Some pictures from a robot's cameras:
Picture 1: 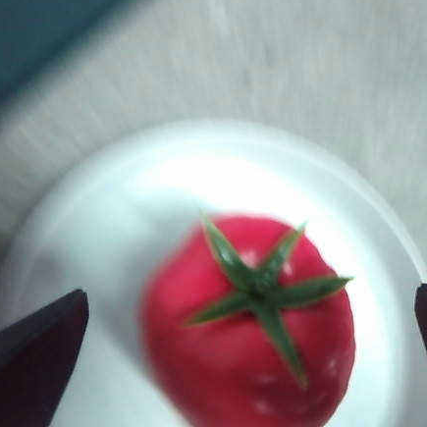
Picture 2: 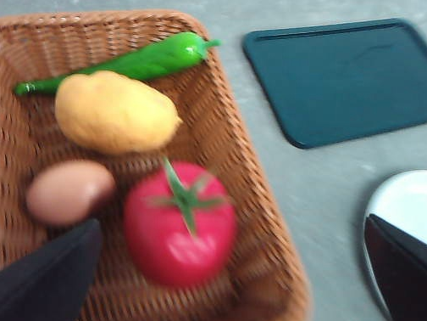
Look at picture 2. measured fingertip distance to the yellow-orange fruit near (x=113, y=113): 19 centimetres
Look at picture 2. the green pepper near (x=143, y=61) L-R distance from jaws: 8 centimetres left
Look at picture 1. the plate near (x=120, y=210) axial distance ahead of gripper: 9 centimetres
